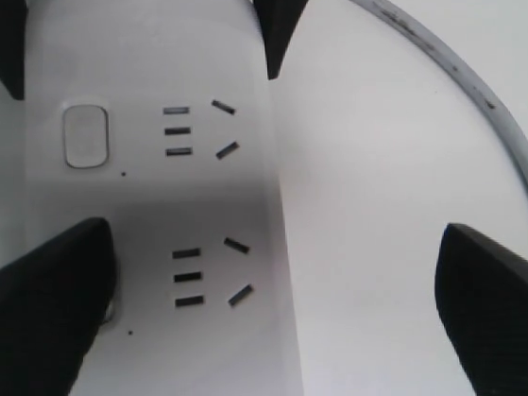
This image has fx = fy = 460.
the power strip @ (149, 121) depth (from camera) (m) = 0.124
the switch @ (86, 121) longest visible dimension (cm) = 1.6
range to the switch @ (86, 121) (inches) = 4.7
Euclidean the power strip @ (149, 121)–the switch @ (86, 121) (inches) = 0.6
